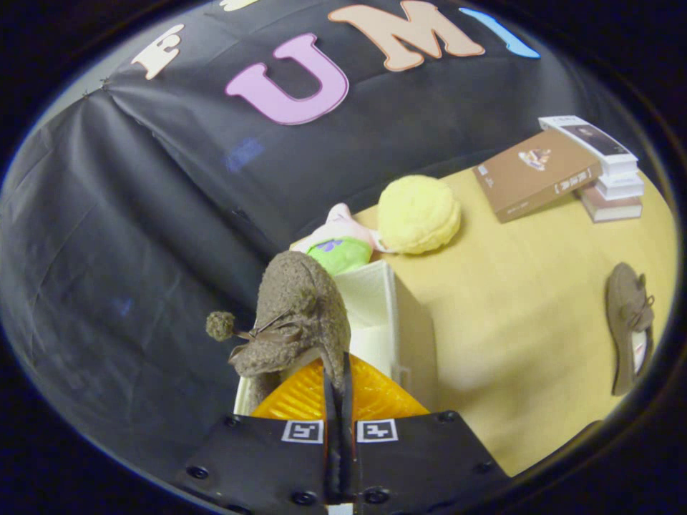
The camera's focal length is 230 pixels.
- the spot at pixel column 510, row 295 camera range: 11 inches
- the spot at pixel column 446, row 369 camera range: 10 inches
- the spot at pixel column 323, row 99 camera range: 19 inches
